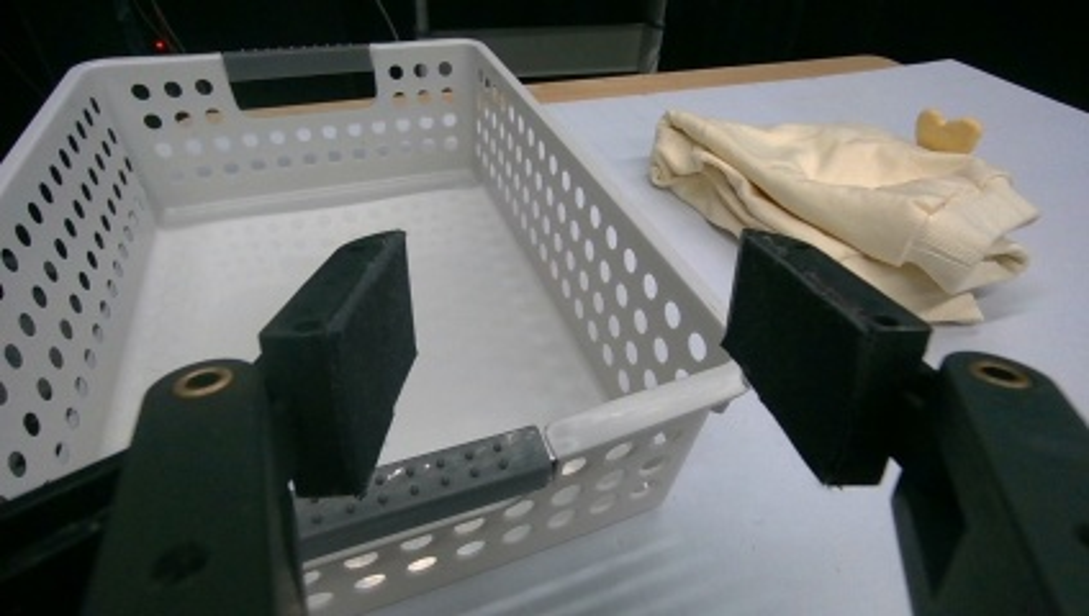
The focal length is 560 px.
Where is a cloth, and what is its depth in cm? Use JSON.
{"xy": [910, 211], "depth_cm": 26.1}
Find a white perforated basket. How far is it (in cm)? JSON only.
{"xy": [183, 198], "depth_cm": 32.3}
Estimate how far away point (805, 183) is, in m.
0.294
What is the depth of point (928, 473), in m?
0.071
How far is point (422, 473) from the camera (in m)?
0.117
